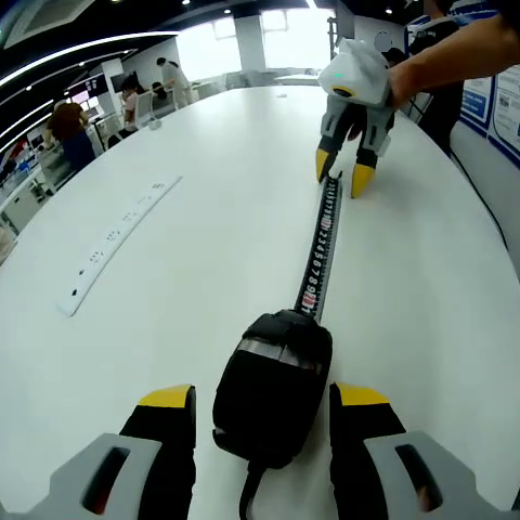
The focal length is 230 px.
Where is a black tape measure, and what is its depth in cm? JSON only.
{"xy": [273, 379], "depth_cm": 8.3}
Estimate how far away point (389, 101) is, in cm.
19.5
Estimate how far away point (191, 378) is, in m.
0.160
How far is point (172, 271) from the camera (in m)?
0.228
